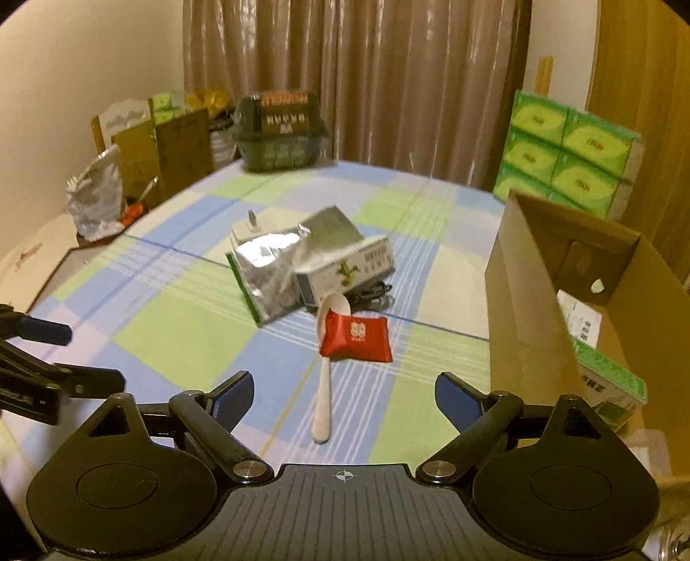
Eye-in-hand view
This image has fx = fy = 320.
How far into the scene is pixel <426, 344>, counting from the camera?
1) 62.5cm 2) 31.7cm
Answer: 2
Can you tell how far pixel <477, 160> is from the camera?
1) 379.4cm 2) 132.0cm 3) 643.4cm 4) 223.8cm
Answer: 2
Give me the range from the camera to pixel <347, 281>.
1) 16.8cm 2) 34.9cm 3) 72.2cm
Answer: 2
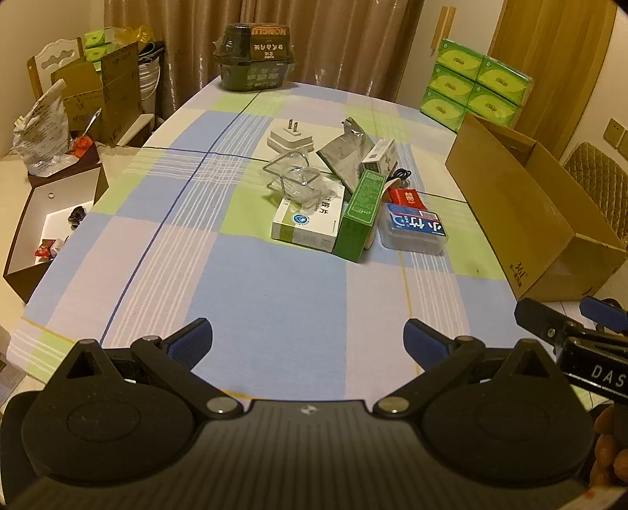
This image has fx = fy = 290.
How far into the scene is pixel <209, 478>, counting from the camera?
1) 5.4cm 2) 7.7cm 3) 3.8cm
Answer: 3
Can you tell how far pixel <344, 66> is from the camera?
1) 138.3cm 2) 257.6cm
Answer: 1
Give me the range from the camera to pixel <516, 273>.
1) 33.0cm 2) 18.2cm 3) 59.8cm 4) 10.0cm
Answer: 1
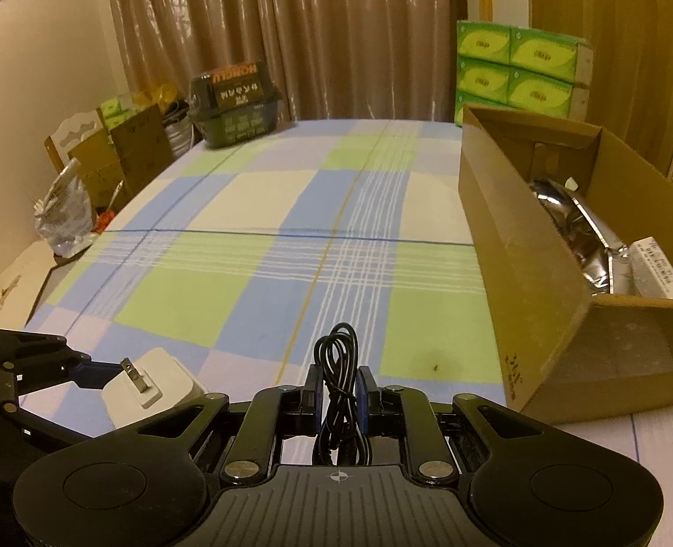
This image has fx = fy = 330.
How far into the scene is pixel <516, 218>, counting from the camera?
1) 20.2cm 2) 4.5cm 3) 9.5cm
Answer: 1
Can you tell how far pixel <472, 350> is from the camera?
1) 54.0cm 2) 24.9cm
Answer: 2
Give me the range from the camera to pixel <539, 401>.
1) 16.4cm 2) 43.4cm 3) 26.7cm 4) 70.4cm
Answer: 1
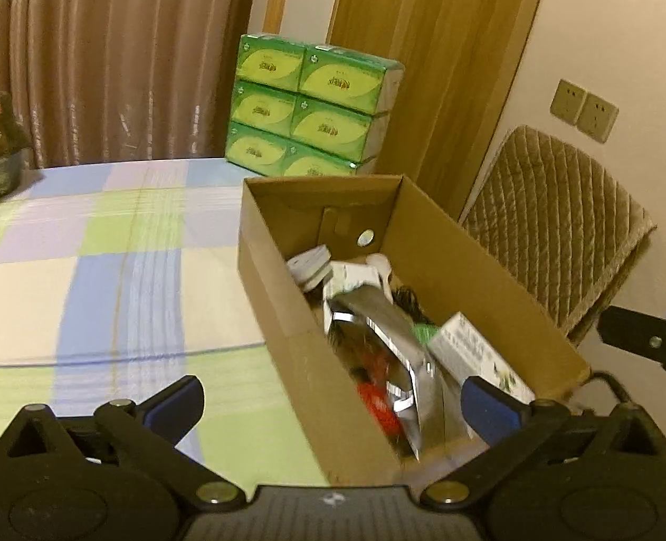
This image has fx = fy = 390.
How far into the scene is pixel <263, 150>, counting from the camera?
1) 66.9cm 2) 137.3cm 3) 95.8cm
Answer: 1
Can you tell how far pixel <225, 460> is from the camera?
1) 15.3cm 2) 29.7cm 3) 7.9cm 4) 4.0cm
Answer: 2
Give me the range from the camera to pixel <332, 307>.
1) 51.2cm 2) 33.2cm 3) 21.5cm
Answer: 2
